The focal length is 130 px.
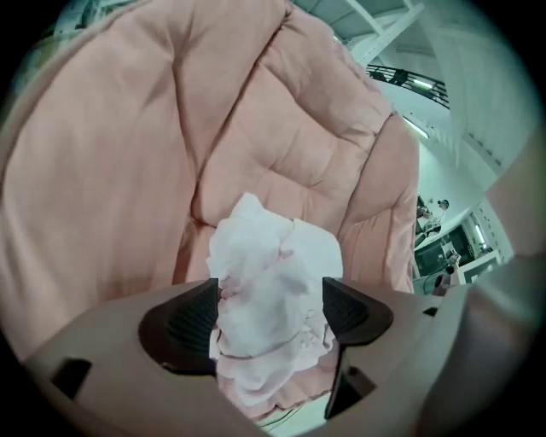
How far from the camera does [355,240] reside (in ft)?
0.926

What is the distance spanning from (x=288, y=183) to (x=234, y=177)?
0.379ft

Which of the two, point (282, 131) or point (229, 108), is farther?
point (282, 131)

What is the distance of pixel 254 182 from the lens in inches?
8.66

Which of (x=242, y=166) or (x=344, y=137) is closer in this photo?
(x=242, y=166)

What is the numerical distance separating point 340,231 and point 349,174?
0.145 m

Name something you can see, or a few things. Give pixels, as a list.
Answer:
- cloth (271,273)
- armchair (120,153)

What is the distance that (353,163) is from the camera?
10.28 inches

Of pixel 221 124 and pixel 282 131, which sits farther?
pixel 282 131

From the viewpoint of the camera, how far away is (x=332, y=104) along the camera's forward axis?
19.4cm

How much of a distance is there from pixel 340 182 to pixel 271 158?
0.552 ft

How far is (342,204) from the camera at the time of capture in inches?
11.35

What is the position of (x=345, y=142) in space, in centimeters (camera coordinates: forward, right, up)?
(25.4, 16.9, 17.5)

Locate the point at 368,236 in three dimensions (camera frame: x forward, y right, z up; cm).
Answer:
(26.5, 22.8, -4.8)

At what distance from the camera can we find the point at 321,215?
0.285 metres

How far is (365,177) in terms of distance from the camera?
0.276 meters

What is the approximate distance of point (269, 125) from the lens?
186 millimetres

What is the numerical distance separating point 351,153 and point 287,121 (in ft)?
0.565
